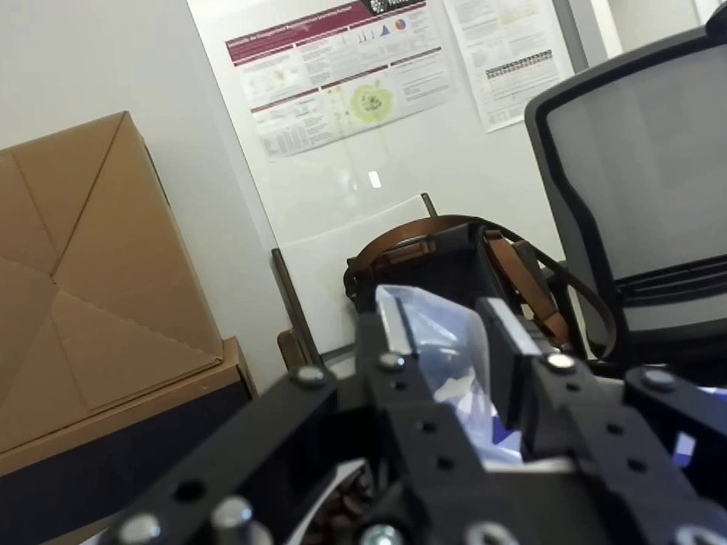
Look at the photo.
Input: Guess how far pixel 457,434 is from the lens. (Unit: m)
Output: Maybe 0.096 m.
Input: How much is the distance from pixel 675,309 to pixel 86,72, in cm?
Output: Straight line: 140.4 cm.
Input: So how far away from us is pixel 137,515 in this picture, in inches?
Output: Its depth is about 3.2 in.
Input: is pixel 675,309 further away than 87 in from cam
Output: No.
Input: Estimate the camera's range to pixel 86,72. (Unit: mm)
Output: Looks like 1232 mm.
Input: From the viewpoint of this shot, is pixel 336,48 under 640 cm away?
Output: Yes.
